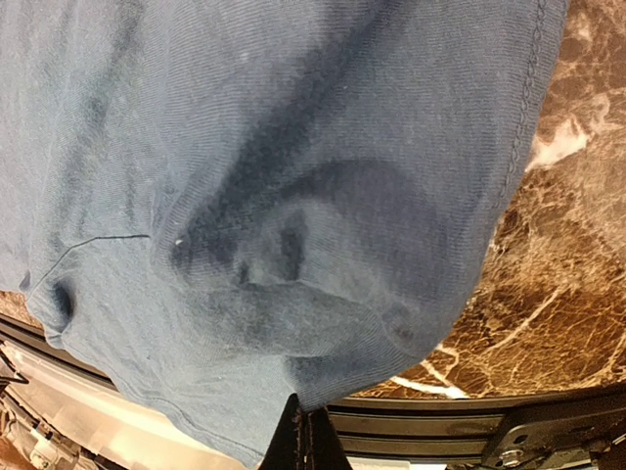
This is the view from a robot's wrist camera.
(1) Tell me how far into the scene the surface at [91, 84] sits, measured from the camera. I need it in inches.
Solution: 2.9 inches
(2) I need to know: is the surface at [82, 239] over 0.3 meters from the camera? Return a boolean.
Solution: false
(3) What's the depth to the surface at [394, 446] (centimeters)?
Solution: 16.0 centimeters
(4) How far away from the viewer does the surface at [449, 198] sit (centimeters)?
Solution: 7.0 centimeters
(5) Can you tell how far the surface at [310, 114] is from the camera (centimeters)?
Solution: 7.0 centimeters
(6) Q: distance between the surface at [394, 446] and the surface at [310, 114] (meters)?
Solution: 0.178 meters
